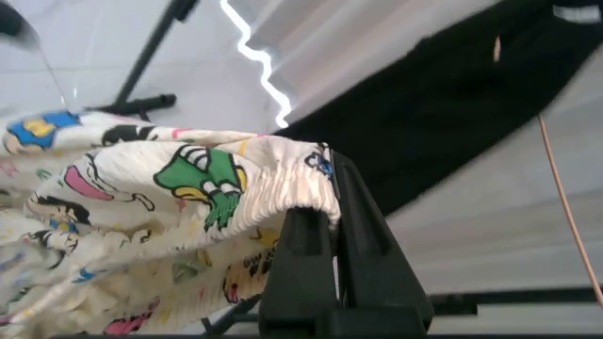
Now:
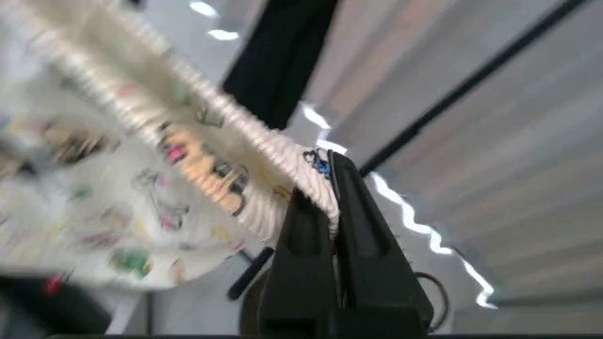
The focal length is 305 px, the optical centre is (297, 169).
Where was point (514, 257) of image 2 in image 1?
out of view
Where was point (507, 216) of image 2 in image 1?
out of view
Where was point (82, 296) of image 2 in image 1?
out of view
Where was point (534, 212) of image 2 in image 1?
out of view
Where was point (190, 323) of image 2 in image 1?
out of view
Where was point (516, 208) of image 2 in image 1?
out of view
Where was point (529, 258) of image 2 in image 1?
out of view
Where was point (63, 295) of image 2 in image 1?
out of view
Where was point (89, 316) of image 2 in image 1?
out of view
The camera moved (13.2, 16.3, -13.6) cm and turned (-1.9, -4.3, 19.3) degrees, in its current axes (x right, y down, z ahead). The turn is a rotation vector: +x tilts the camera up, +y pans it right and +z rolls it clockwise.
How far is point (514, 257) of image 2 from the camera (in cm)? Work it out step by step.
Same point in image 1: out of view, so can't triangulate
Depth ≈ 136.8 cm
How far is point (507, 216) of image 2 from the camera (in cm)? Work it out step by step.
Same point in image 1: out of view, so can't triangulate
Depth ≈ 126.0 cm
